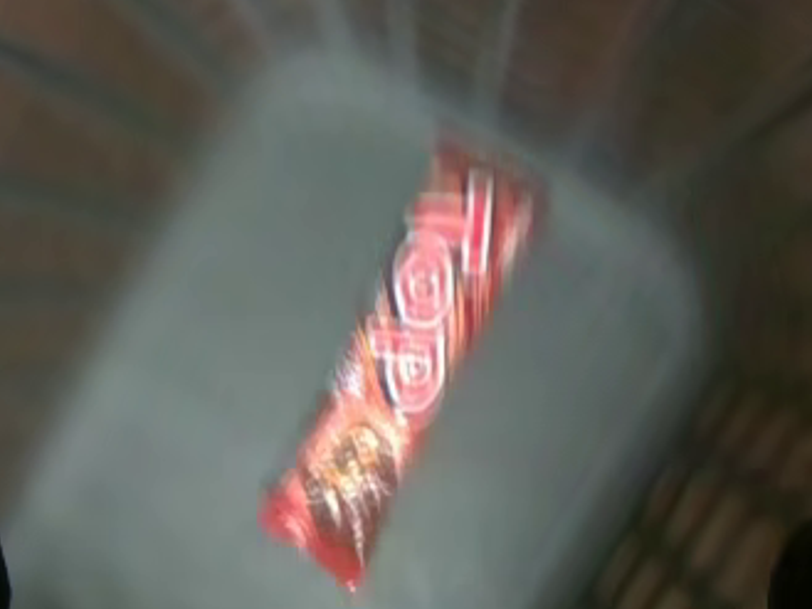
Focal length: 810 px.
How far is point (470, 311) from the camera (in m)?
0.34
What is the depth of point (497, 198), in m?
0.34
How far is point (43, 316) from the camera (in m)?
0.29
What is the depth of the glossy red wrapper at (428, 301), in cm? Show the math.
Actual size ≈ 18.8 cm
Edges: (306, 553), (495, 163)
Size in pixels = sqrt((495 - 306)^2 + (553 - 163)^2) = 433 px
Depth = focal length * actual size / size in pixels = 810 * 18.8 / 433 = 35.2 cm
